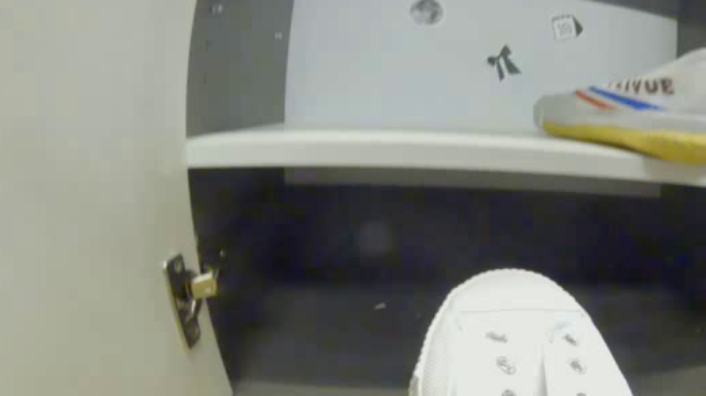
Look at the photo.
* **lens-to-spot at pixel (369, 35) distance:** 48.0 cm
* **lens-to-spot at pixel (283, 81) distance:** 47.6 cm
* **the spot at pixel (433, 81) depth value:** 49.7 cm
* **the spot at pixel (589, 56) distance from lens:** 47.1 cm
